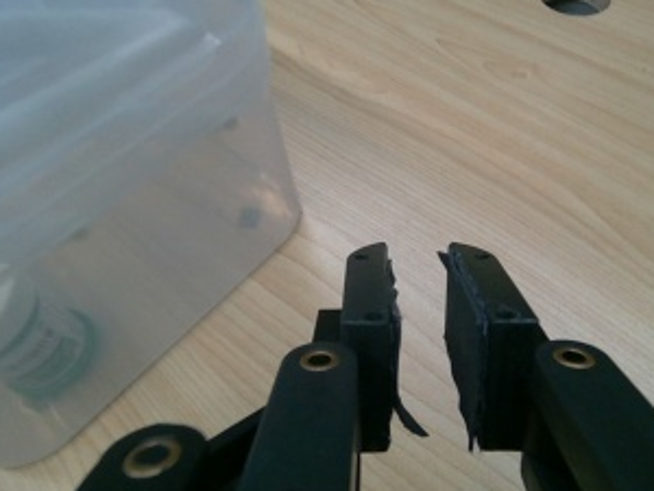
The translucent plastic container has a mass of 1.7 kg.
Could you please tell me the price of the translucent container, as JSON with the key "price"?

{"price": "cannot be determined from the photo"}

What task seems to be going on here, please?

Possibly reaching toward a plastic container

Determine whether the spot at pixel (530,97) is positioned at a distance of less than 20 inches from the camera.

yes

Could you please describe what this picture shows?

A black two-jawed gripper is held open above a light wood-grain surface, beside a translucent plastic container with a greenish bottle-like item visible at the lower left.

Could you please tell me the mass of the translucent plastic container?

1.7 kg

